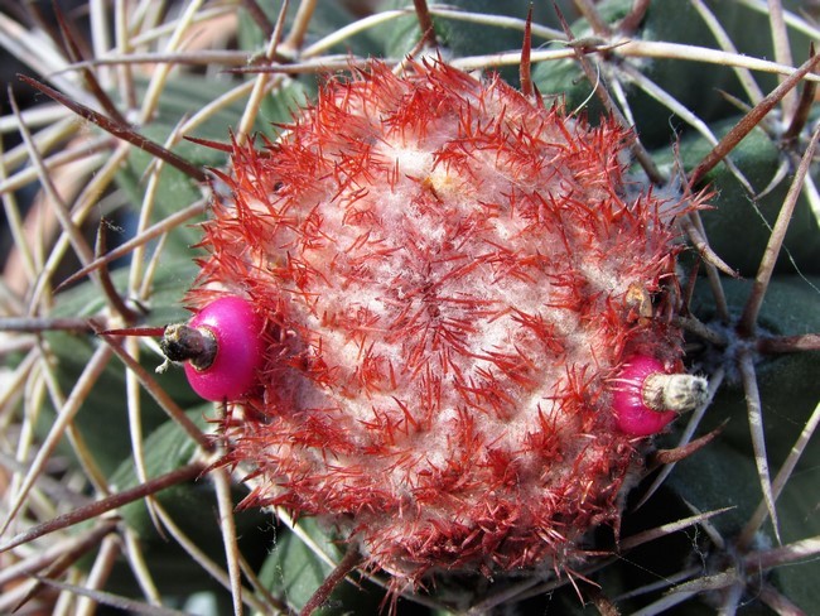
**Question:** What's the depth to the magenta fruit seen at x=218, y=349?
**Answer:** About 15.4 cm.

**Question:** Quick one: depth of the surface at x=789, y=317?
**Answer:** I'd say 18.4 cm.

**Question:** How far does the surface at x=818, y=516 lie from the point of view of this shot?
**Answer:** Looks like 18.9 cm.

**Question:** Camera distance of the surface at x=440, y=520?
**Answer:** Close to 15.7 cm.

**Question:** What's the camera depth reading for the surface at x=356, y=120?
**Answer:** Somewhere near 16.9 cm.

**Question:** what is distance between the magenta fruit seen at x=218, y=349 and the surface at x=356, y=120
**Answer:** Looks like 3.7 cm.

